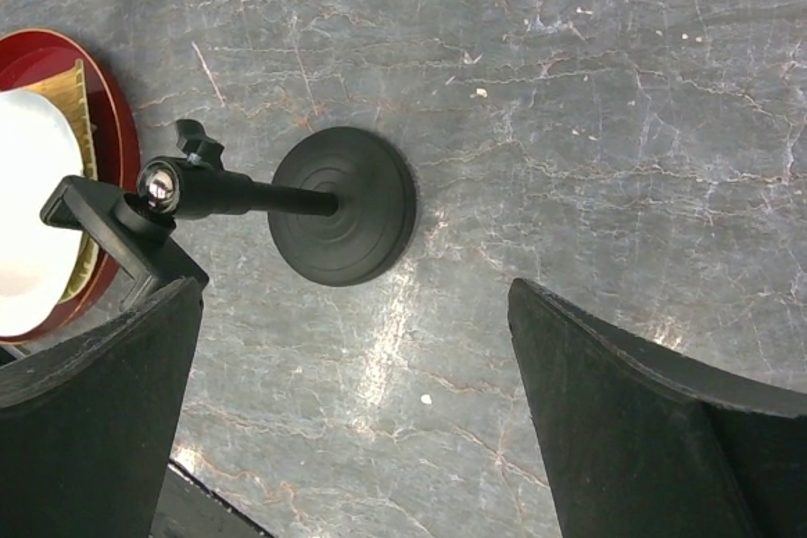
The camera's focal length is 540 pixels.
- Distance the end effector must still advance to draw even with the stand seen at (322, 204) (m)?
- 0.155 m
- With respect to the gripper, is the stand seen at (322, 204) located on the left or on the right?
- left
